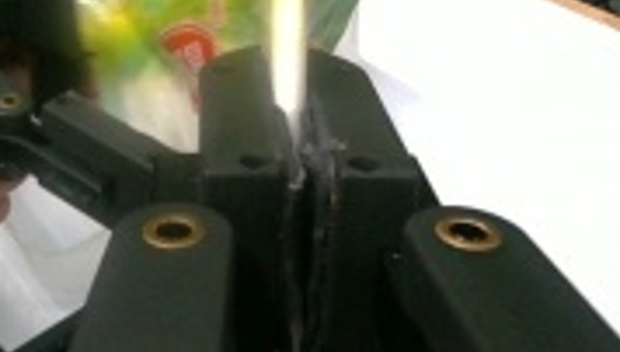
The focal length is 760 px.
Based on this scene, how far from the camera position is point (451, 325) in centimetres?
6.8

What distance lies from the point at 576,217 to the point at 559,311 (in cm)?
38.8

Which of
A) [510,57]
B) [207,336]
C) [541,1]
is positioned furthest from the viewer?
[541,1]

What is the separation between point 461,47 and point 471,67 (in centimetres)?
2.4

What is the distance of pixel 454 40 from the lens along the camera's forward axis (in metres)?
0.548

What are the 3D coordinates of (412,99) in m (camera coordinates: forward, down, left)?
(0.504, -0.051, -0.065)

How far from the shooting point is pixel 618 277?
410 mm

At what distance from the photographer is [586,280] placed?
0.407 m

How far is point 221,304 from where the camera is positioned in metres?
0.065

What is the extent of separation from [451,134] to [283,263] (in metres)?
0.406

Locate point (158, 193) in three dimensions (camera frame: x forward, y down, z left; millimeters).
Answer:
(152, 4, 31)

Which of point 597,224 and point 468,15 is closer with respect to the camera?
point 597,224

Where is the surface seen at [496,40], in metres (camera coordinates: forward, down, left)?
(0.547, -0.097, -0.129)

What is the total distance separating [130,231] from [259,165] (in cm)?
1.7

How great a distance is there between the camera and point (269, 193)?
3.20 inches

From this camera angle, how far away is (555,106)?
1.636 feet

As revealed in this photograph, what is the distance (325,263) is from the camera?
8.6 cm

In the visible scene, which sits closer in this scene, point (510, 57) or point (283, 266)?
point (283, 266)

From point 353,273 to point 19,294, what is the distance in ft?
1.146

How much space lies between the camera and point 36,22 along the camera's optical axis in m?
0.208

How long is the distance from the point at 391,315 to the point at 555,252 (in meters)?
0.355

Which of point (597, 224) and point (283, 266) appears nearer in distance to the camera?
point (283, 266)

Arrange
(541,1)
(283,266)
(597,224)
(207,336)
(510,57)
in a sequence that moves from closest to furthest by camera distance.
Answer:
(207,336) < (283,266) < (597,224) < (510,57) < (541,1)
